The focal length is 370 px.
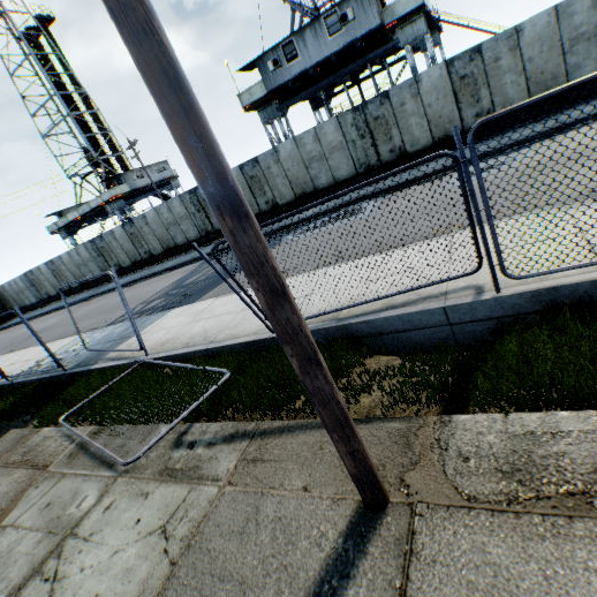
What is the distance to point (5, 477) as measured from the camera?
6.33 metres

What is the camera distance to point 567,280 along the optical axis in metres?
4.53

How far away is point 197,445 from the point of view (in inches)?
188

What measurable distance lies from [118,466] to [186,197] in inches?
790

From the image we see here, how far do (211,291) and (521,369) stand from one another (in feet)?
35.0

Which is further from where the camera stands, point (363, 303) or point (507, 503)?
point (363, 303)

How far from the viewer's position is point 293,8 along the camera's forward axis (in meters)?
22.0

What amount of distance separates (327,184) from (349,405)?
1618cm

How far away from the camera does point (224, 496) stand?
3.79 metres

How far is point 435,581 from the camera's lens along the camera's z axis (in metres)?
2.36

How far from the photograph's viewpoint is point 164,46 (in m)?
1.82

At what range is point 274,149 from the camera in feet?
62.7

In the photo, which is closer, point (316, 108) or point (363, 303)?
point (363, 303)

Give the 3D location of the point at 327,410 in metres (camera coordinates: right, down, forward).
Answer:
(0.21, 0.78, 2.57)

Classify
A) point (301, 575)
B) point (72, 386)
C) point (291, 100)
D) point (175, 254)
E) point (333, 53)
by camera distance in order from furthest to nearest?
point (175, 254), point (291, 100), point (333, 53), point (72, 386), point (301, 575)

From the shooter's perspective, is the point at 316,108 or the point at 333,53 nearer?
the point at 333,53

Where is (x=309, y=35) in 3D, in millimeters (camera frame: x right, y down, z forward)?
(570, -13637, 19087)

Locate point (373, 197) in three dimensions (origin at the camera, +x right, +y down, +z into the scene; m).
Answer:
(3.14, -4.20, 15.32)

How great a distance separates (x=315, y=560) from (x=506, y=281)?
4218 millimetres

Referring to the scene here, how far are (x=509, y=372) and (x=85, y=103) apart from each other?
2005 inches

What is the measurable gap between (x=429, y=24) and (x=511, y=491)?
2707 centimetres

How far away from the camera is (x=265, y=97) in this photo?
21.5m

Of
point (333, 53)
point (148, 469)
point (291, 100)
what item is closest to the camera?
point (148, 469)
